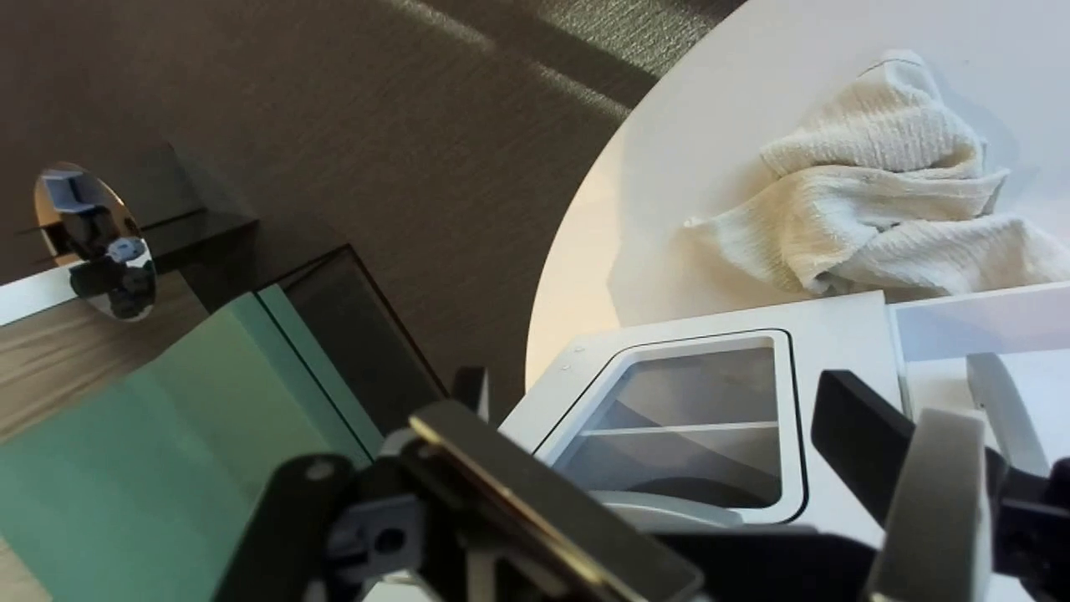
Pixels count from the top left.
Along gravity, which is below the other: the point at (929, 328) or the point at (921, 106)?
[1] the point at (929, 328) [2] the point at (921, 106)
2
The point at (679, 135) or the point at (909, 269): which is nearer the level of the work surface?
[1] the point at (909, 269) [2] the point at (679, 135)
2
